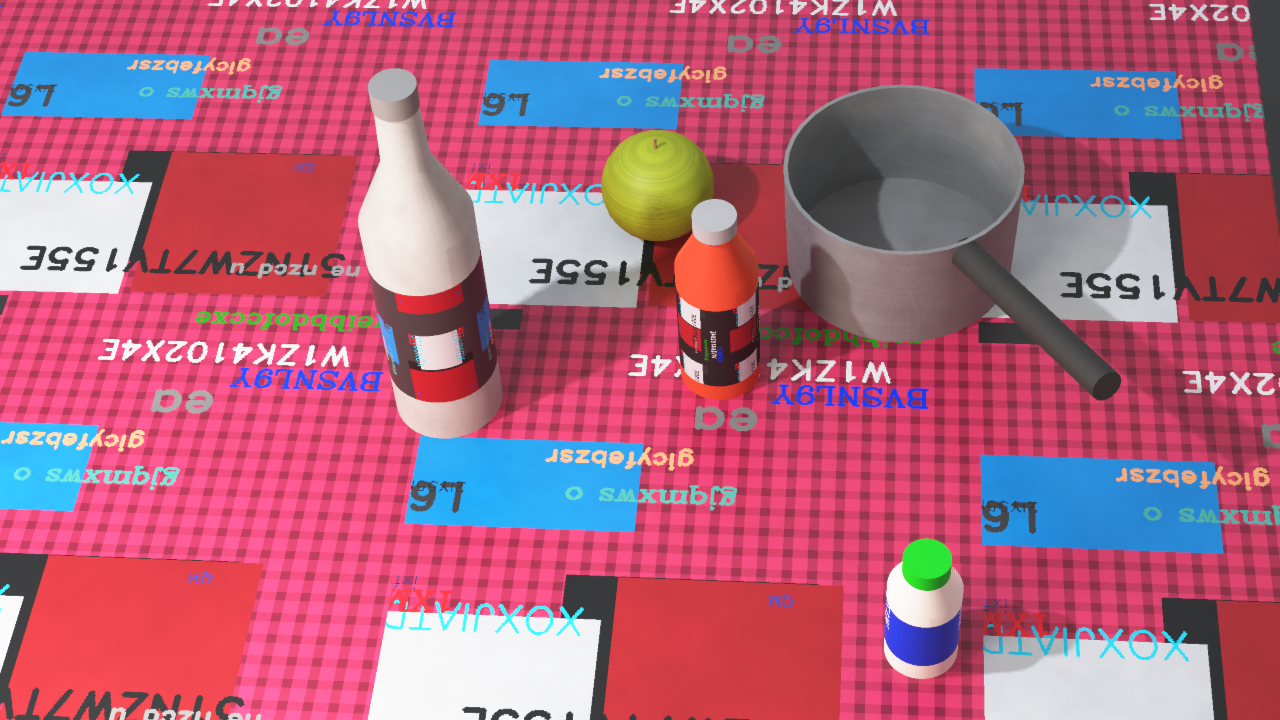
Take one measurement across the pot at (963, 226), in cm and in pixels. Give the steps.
True span ≈ 16.9 cm
Endpoints: (933, 338), (994, 115)
Span in the image = √((994 − 933)² + (338 − 115)²) = 231 px
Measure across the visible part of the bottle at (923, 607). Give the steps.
True span ≈ 4.6 cm
Endpoints: (886, 605), (961, 611)
Span in the image = √((961 − 886)² + (611 − 605)²) = 75 px
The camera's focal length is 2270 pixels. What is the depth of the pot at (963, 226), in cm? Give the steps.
Depth = focal length × true span / span in the image = 2270 × 16.9 / 231 = 166.1 cm
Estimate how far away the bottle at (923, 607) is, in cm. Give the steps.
Depth = focal length × true span / span in the image = 2270 × 4.6 / 75 = 139.2 cm
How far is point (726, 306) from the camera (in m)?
1.528
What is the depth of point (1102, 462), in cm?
154.9
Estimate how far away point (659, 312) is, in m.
1.659
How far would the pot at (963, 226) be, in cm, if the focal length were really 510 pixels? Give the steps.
Depth = focal length × true span / span in the image = 510 × 16.9 / 231 = 37.3 cm
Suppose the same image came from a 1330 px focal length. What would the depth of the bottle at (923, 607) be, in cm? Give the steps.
Depth = focal length × true span / span in the image = 1330 × 4.6 / 75 = 81.6 cm
